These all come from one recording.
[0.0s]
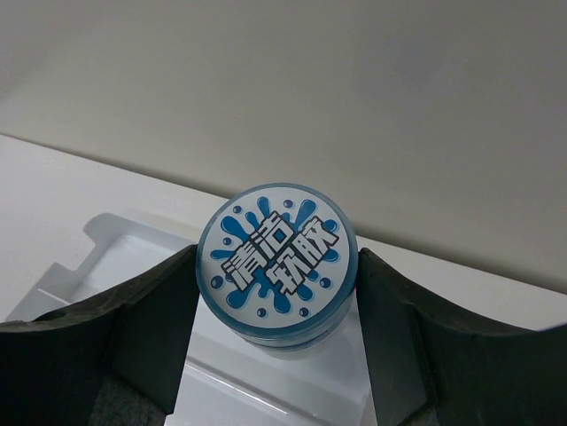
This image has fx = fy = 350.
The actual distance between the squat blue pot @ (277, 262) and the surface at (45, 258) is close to 30.5 cm.
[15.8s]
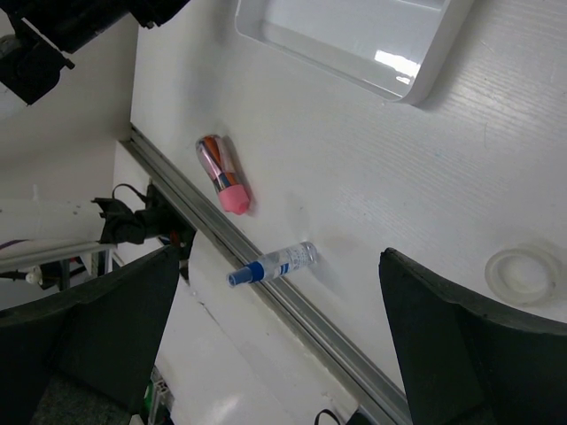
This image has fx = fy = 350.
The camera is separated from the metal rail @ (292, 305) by 51.9 cm.
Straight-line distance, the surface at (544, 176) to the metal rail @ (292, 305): 35.8 cm.
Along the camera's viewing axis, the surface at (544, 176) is 27.7 cm out.
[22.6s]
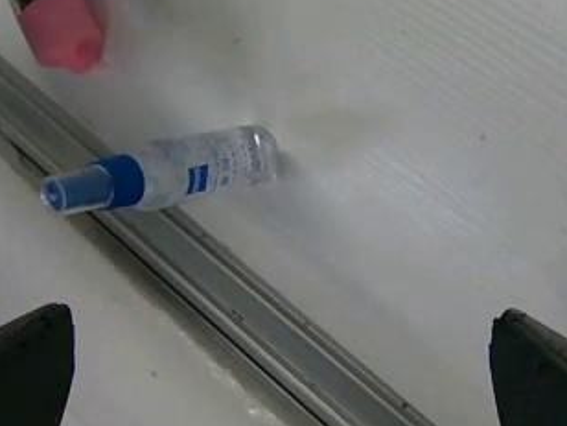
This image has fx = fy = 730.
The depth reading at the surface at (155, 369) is 47.5 cm.
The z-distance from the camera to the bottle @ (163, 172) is 32.7 cm.
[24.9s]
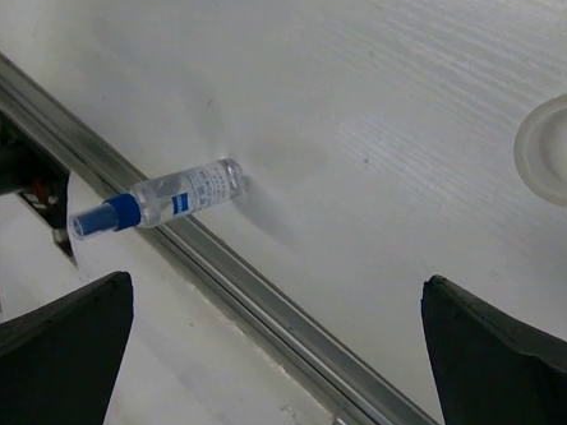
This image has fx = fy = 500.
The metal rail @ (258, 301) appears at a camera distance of 42.6 cm.
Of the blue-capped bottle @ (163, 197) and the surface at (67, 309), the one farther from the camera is the blue-capped bottle @ (163, 197).
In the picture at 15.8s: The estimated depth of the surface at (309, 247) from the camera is 46.3 cm.
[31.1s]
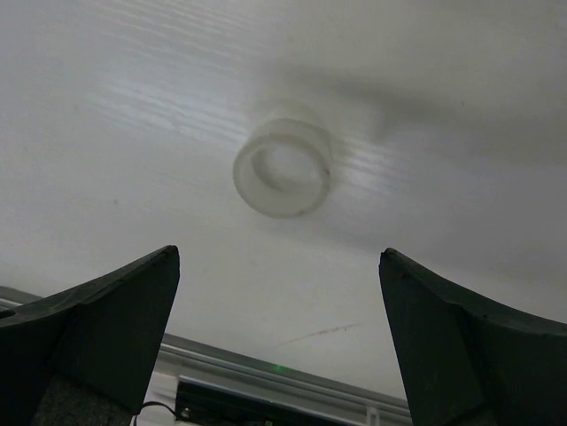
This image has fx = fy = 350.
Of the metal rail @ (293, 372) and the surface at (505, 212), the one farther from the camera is the metal rail @ (293, 372).
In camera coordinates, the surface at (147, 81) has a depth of 17.4 cm.
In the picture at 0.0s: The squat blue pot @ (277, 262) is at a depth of 13.2 cm.
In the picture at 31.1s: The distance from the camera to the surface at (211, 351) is 32.1 cm.
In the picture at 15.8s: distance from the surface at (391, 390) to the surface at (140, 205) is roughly 68.3 cm
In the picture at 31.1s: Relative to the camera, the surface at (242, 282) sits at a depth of 25.2 cm.
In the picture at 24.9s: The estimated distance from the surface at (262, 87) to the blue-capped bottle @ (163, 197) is 10.2 cm.
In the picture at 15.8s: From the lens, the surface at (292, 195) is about 47.9 cm away.
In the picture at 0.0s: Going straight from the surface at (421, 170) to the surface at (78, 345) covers 19.5 cm.
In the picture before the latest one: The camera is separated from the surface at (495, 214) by 26.0 cm.
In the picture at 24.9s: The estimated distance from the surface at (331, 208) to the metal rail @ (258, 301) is 13.0 cm.
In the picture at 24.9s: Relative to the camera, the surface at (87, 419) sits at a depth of 11.9 cm.
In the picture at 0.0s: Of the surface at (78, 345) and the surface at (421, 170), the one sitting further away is the surface at (421, 170).
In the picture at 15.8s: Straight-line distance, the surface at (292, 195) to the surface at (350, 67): 18.0 cm.
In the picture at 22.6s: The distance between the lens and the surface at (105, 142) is 47.1 cm.
